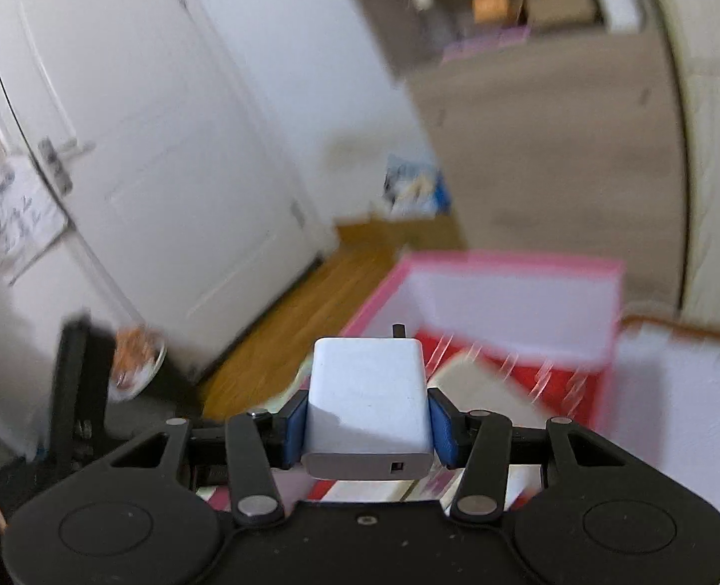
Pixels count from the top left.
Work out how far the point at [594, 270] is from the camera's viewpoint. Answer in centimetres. It's 24.7 centimetres away.
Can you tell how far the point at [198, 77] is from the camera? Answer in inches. Its depth is about 45.2 inches.
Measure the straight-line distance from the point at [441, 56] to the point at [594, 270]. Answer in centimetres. approx 62.2 centimetres
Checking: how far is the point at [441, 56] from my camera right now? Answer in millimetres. 647 millimetres.
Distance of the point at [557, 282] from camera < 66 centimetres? Yes
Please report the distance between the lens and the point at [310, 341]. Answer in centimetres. 117.5 centimetres from the camera.
